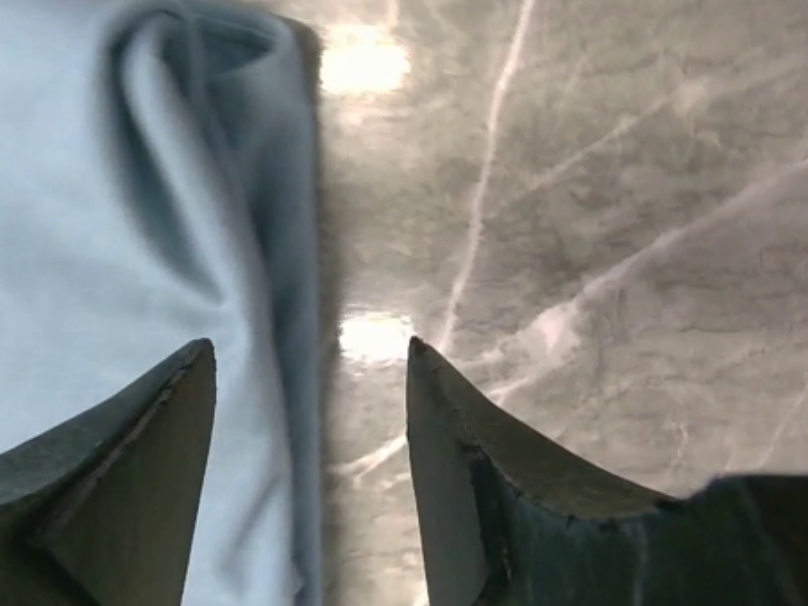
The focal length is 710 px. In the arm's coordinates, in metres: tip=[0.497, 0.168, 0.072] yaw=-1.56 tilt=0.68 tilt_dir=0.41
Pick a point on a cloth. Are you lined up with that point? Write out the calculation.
Cloth: at (29, 176)
Going straight down, the gripper lands at: (373, 292)
Error right in the image ≈ -0.086 m
Error up in the image ≈ 0.033 m
Image right, in the arm's axes = (cos(yaw), sin(yaw)) = (cos(-1.56), sin(-1.56)) = (0.011, -1.000)
Image up, in the arm's axes = (-sin(yaw), cos(yaw)) = (1.000, 0.011)
Move = error right × image right + error up × image up = -0.086 × (0.011, -1.000) + 0.033 × (1.000, 0.011) = (0.032, 0.086) m
Goal = tip + move = (0.497, 0.168) + (0.032, 0.086) = (0.529, 0.254) m
Length of the move = √(0.032² + 0.086²) = 0.092 m
Lined up (within 0.02 m)? 0.092 ≥ 0.02, so no
